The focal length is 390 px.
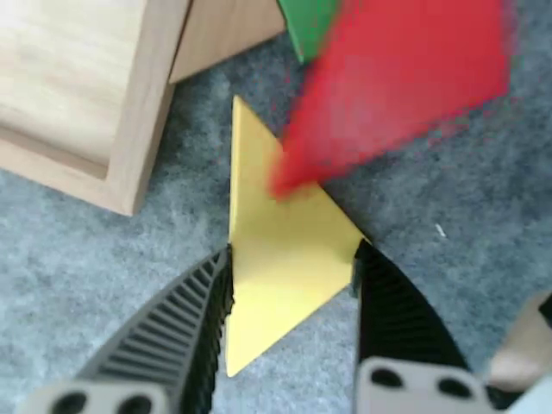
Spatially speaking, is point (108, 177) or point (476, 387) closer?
point (476, 387)

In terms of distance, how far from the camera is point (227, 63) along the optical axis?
104 millimetres

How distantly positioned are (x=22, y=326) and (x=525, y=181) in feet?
0.582

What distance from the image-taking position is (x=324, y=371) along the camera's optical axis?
0.143 metres

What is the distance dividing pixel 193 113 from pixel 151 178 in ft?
0.078

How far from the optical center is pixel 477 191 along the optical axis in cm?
11.5

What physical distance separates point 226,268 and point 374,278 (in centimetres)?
4.1

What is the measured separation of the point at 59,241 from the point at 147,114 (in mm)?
58

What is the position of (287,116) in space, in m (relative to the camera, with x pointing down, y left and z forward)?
(-0.024, -0.005, 0.107)

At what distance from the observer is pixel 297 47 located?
0.097 m

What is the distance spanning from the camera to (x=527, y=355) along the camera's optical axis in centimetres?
14.1

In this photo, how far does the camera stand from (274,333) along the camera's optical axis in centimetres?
13.4

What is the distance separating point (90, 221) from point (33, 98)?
0.128 ft

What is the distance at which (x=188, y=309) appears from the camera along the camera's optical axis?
3.71 inches

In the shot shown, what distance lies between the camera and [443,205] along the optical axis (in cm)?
11.8

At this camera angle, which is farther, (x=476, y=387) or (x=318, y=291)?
(x=318, y=291)

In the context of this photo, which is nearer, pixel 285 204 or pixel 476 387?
pixel 476 387

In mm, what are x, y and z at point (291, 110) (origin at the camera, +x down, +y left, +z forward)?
(-25, -7, 107)

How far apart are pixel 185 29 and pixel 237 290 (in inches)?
3.03

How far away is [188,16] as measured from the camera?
9.4cm

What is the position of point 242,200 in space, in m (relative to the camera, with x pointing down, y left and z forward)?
(-0.001, 0.007, 0.115)
